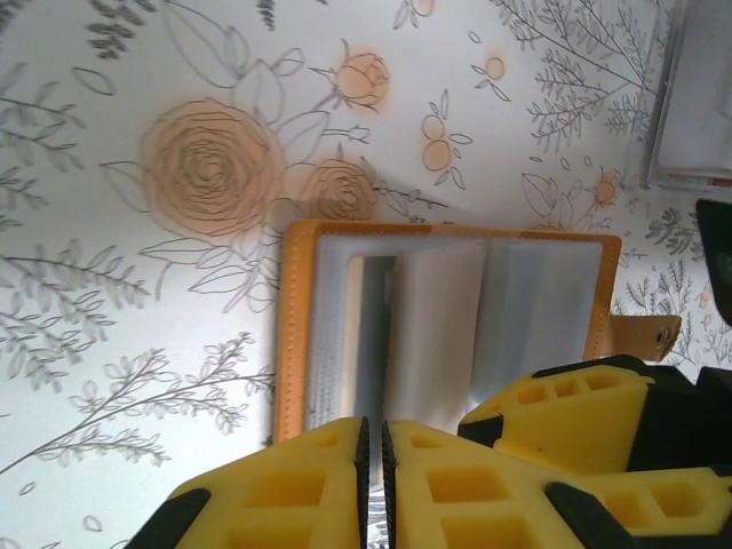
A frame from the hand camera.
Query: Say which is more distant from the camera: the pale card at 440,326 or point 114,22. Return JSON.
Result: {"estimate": "pale card at 440,326"}
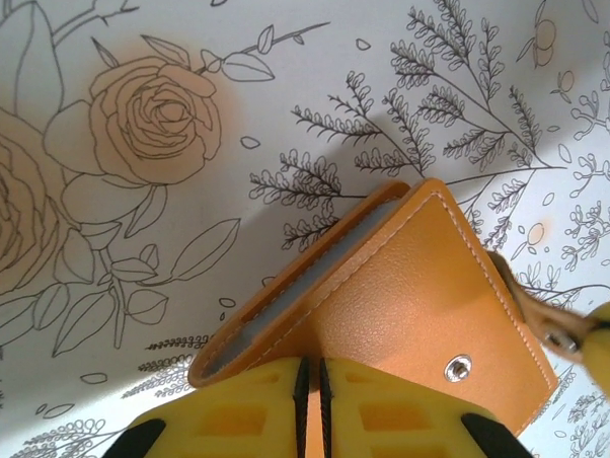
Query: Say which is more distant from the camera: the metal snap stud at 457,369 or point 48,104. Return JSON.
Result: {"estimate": "metal snap stud at 457,369"}
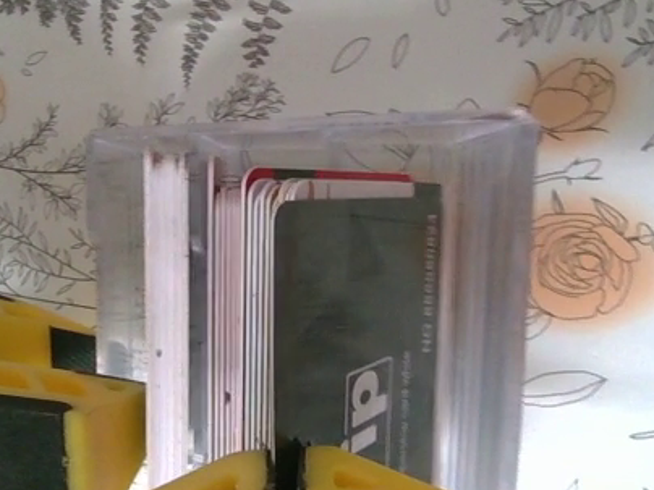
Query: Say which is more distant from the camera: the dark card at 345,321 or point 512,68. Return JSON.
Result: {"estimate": "point 512,68"}
